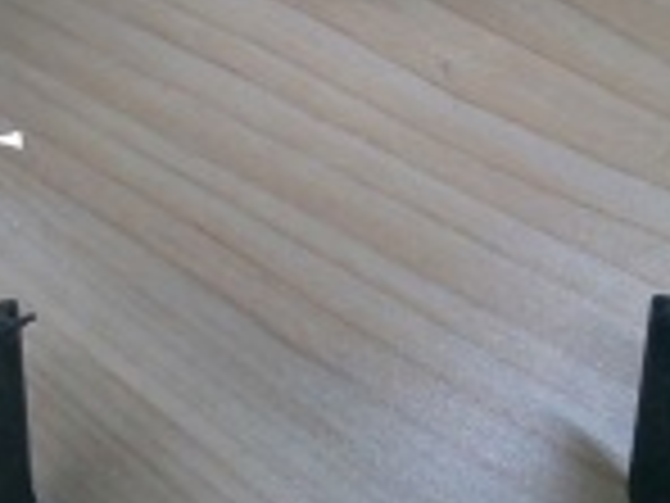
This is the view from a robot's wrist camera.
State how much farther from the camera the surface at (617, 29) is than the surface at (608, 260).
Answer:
22 mm
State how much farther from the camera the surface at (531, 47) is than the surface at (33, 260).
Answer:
25 mm
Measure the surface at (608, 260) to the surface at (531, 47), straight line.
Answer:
36 mm
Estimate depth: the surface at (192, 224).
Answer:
123 mm
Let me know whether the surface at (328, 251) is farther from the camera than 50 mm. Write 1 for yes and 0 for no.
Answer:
1
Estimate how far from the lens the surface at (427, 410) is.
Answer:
112 mm
